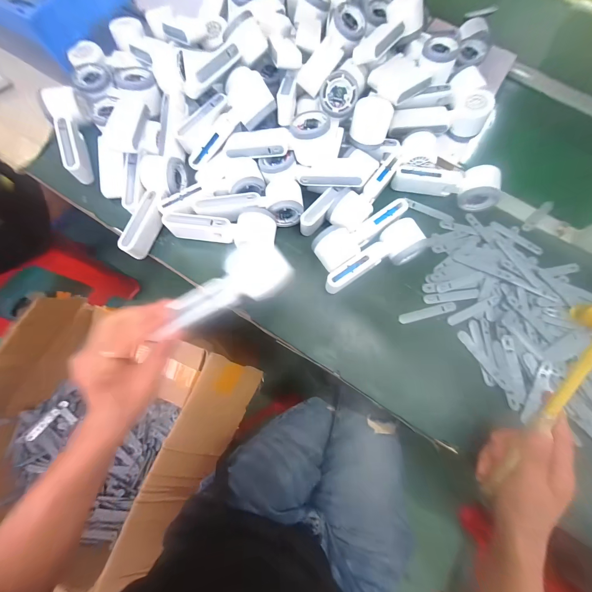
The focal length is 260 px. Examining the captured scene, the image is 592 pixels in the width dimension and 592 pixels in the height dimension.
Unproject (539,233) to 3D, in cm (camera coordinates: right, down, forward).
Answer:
(40.7, -10.5, 43.2)

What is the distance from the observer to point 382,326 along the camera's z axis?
15.33 inches

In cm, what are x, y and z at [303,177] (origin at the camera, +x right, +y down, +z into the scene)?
(1.2, -18.4, 40.4)

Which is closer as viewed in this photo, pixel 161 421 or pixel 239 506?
pixel 239 506

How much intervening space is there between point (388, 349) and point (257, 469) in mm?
291

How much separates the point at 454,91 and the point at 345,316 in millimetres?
450

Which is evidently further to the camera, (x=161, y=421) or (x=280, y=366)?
(x=280, y=366)

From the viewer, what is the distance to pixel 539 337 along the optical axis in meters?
0.389

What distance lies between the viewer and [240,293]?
0.961 feet

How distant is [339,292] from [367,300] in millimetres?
44

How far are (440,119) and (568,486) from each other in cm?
54.4

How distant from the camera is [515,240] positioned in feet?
1.443

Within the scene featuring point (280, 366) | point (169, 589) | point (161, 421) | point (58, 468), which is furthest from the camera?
point (280, 366)

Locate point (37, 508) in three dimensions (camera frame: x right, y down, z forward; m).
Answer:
(-0.247, 0.204, 0.248)

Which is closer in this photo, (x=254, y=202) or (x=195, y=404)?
(x=254, y=202)

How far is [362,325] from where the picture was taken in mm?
388

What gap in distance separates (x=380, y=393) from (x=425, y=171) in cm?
36.5

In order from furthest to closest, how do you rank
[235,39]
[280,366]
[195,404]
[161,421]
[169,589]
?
[280,366] > [161,421] > [195,404] > [235,39] > [169,589]

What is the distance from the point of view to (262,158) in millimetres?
409

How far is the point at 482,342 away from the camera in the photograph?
0.386 meters

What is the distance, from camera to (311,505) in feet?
1.398

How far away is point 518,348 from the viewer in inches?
14.98
